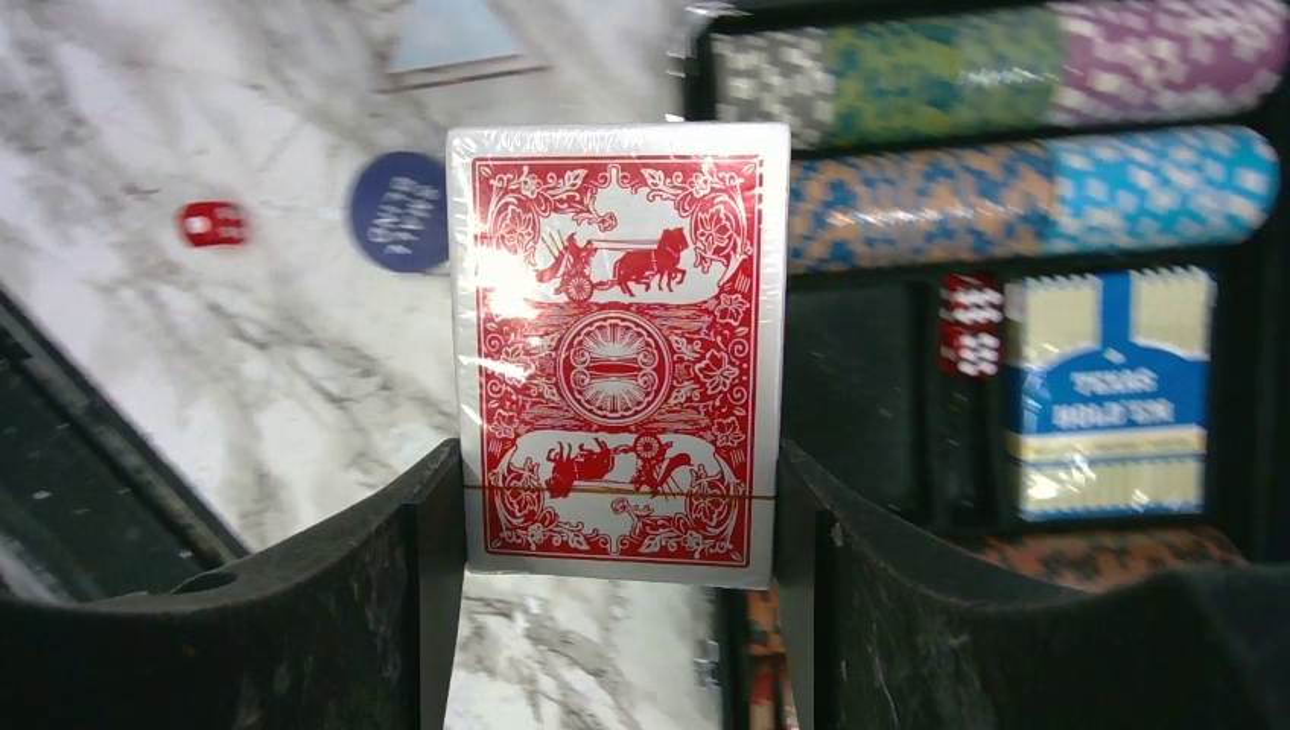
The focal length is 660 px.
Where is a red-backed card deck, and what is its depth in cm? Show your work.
Location: (619, 224)
Edge pixels: (619, 126), (619, 578)
Apparent size = 578 − 126 = 452 px
Physical size ≈ 8.7 cm
Depth = focal length × physical size / apparent size = 660 × 8.7 / 452 = 12.7 cm
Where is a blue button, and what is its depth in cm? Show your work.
Location: (396, 201)
Edge pixels: (396, 152), (400, 271)
Apparent size = √((400 − 396)² + (271 − 152)²) = 119 px
Physical size ≈ 4.7 cm
Depth = focal length × physical size / apparent size = 660 × 4.7 / 119 = 26.1 cm
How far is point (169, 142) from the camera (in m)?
0.27
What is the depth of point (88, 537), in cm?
29.8
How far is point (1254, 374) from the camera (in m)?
0.23
